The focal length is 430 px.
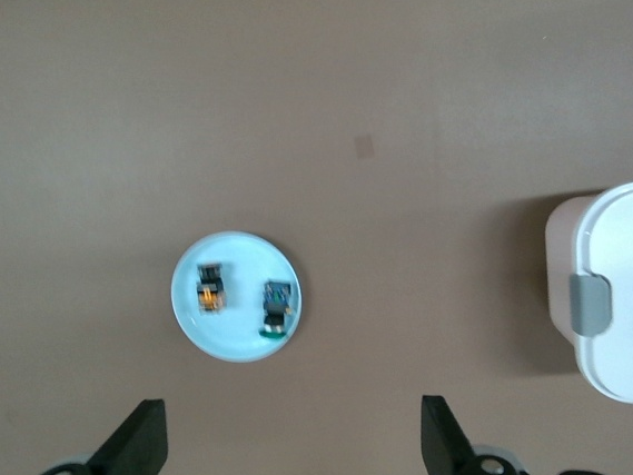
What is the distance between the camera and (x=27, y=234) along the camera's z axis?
0.633m

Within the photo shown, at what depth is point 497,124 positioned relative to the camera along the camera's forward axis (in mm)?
561

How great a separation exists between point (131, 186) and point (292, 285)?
26.5 centimetres

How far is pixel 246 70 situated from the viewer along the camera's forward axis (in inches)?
22.63

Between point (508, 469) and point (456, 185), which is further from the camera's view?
point (456, 185)

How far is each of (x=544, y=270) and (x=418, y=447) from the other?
0.318 meters

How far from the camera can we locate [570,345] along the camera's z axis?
0.596m

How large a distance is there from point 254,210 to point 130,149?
0.192 meters

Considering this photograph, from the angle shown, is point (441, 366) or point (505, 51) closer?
point (505, 51)

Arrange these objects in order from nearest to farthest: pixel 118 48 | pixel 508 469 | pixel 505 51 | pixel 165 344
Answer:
pixel 508 469 < pixel 505 51 < pixel 118 48 < pixel 165 344

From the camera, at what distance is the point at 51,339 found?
2.149 ft

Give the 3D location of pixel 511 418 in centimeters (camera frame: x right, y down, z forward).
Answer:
(28.5, 26.6, 61.9)

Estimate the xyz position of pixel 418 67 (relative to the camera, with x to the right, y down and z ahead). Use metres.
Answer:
(0.133, -0.221, 0.558)

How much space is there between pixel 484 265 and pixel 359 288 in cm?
17.5

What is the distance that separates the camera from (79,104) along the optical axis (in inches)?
23.55

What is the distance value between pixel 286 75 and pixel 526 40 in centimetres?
31.1

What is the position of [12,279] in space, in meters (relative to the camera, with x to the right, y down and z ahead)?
(-0.453, 0.063, 0.645)

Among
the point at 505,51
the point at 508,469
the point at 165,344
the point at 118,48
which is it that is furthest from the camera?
the point at 165,344

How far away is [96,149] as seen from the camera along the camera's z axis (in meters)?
0.606

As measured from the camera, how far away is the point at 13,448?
688mm

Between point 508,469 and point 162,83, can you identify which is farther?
point 162,83

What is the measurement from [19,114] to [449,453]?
70.7 cm

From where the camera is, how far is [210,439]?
660mm
